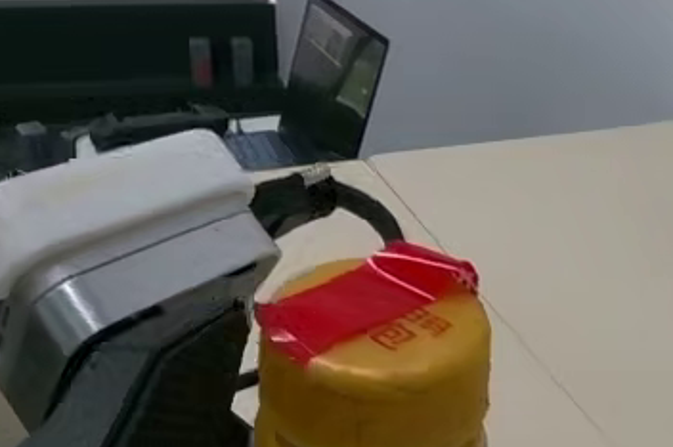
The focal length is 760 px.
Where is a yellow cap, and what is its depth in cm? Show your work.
Pixel: (368, 430)
Endpoints: (260, 397), (486, 409)
Size in pixels = √((486 - 260)² + (409 - 397)²) = 226 px
Physical size ≈ 2.7 cm
Depth = focal length · physical size / size in pixels = 760 · 2.7 / 226 = 9.1 cm
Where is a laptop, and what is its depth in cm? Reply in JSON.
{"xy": [343, 50], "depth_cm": 89.4}
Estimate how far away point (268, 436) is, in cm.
9.3
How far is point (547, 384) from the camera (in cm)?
42.4
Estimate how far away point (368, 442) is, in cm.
8.5
